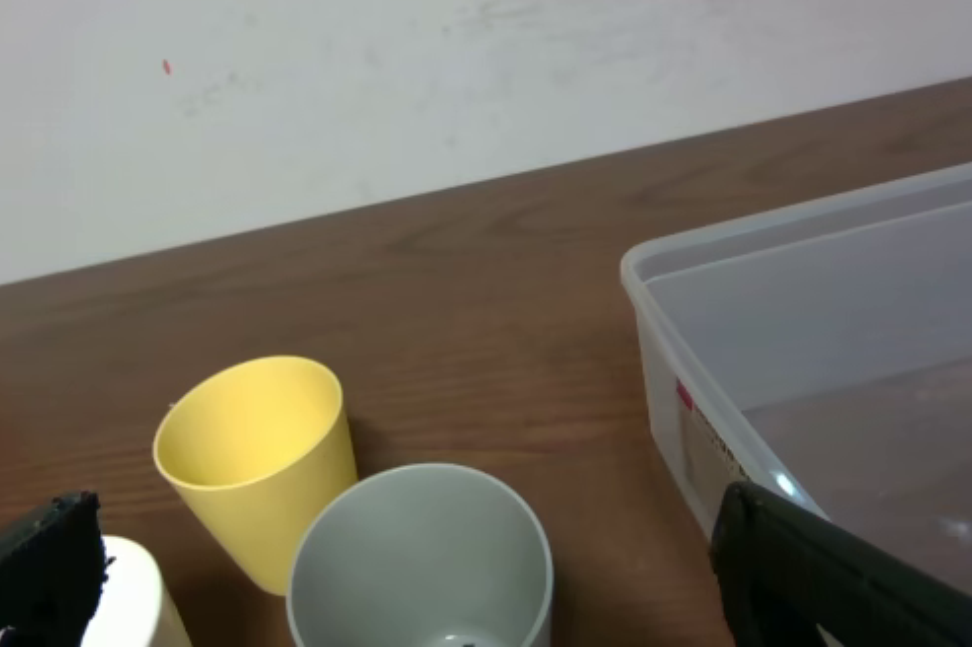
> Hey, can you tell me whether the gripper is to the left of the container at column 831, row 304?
Yes
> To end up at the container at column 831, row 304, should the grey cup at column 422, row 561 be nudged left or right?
Right
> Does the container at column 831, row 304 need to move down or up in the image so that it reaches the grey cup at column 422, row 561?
Down
